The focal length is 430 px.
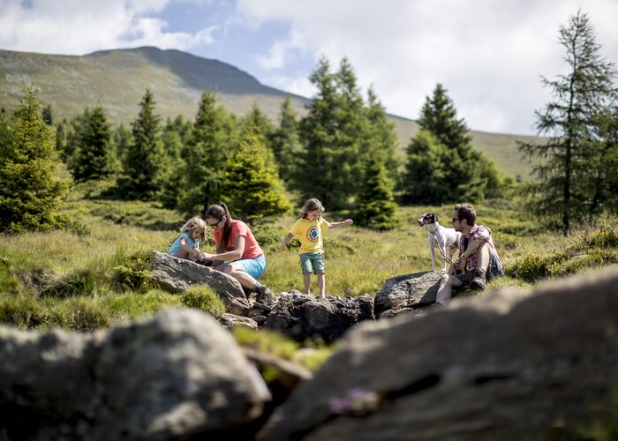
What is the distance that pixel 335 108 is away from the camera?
37.3m

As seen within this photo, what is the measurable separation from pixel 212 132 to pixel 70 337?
27797 mm

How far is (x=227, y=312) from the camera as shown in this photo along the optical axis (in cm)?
823

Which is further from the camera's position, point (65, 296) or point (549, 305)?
point (65, 296)

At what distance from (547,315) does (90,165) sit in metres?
46.4

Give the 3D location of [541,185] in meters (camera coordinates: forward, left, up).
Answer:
(22.33, -12.21, 1.83)

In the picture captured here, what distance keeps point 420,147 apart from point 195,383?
41492mm

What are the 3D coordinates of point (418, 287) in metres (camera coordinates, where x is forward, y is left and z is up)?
(8.36, -2.16, -1.33)

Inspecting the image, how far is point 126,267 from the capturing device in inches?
339

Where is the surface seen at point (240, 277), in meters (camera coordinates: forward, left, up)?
(8.80, 1.42, -1.18)

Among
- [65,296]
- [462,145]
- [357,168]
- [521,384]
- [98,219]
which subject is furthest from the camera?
[462,145]

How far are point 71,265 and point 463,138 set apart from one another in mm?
40541

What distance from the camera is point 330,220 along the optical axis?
97.1ft

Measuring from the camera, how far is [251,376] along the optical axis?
2.48 m

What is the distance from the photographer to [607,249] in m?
9.10

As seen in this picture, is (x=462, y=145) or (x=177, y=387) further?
(x=462, y=145)

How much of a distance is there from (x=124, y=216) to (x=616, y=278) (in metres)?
29.1

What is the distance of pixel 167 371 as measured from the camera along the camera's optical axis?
94.4 inches

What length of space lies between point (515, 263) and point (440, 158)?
33.1 m

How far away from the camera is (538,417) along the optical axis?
2.23 meters

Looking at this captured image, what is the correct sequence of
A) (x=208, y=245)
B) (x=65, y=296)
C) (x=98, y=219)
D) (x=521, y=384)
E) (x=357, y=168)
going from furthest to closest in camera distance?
(x=357, y=168) > (x=98, y=219) > (x=208, y=245) > (x=65, y=296) > (x=521, y=384)

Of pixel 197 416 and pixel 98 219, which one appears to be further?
pixel 98 219

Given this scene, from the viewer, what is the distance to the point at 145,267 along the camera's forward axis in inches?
341
